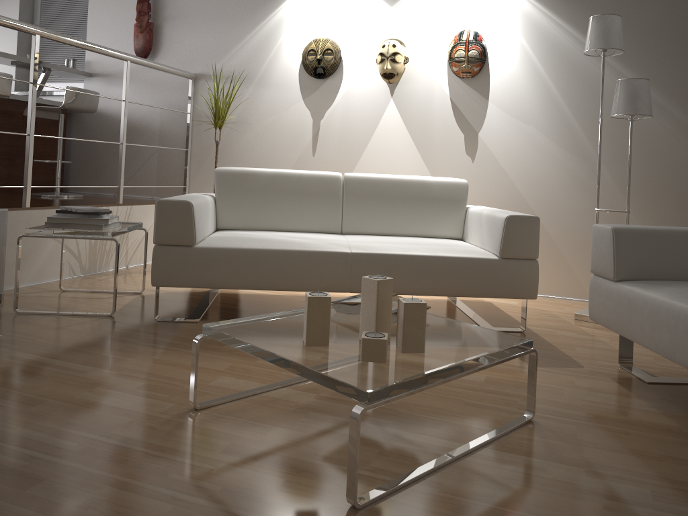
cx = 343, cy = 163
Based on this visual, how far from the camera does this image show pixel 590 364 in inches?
94.5

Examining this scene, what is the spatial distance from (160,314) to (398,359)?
67.8 inches

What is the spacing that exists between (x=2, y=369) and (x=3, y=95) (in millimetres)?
2520

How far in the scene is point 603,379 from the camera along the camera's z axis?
222 centimetres

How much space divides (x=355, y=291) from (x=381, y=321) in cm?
102

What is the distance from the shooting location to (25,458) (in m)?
1.43

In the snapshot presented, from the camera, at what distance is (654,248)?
87.5 inches

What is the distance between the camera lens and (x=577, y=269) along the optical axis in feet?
12.3

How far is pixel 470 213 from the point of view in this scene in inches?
129

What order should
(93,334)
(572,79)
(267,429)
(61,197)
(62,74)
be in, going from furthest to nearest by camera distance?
(62,74), (61,197), (572,79), (93,334), (267,429)

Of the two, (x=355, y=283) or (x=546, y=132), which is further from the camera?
(x=546, y=132)

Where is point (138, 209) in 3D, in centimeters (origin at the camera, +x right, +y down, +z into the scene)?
(-148, 33, 423)

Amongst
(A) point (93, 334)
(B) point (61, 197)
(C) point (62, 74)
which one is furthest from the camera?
(C) point (62, 74)

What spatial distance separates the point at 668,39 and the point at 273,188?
2.57 m

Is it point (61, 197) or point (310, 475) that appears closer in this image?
point (310, 475)

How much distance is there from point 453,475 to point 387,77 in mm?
3039

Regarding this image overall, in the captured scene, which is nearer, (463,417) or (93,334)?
(463,417)

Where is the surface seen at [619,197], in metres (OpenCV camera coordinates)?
(1.72, 0.21, 3.67)

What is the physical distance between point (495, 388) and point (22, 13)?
5.50m

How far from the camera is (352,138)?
4.32 metres

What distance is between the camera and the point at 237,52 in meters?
4.69

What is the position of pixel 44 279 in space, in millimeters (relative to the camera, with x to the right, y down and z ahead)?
(-1779, 685, 3496)

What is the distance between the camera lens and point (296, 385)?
200cm
